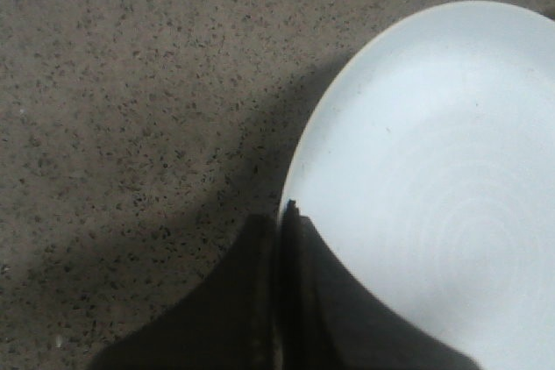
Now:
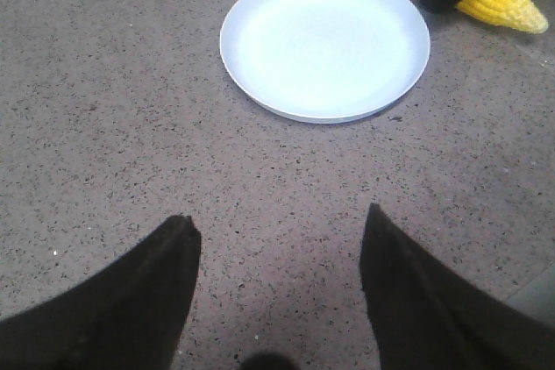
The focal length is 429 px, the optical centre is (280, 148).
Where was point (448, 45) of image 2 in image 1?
out of view
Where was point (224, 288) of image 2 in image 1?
out of view
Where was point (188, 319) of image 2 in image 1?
out of view
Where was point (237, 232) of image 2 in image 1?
out of view
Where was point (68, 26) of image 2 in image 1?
out of view
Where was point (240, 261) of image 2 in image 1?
out of view
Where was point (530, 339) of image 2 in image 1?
on the gripper
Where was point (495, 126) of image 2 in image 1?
out of view
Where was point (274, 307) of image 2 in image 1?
out of view
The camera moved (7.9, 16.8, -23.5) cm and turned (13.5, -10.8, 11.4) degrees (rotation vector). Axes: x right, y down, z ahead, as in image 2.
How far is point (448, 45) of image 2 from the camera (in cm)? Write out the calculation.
Match in image 1: out of view, so can't triangulate
Depth by eye: about 39.7 cm
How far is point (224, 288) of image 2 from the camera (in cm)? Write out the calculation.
Match in image 1: out of view, so can't triangulate
Depth by eye: about 28.3 cm
